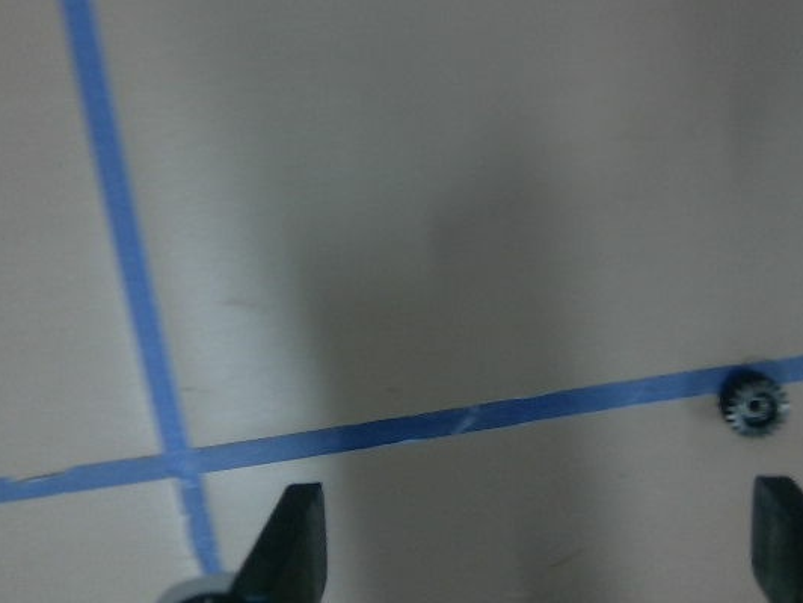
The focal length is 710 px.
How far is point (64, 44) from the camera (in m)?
0.227
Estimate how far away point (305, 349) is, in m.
0.252
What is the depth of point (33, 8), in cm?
22.5
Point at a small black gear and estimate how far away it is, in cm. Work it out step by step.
Position in the image: (755, 405)
Edges: (727, 378), (778, 429)
Apparent size = sqrt((778 - 727)^2 + (429 - 378)^2) = 72 px
Actual size ≈ 2.7 cm
Depth = focal length * actual size / apparent size = 710 * 2.7 / 72 = 26.6 cm
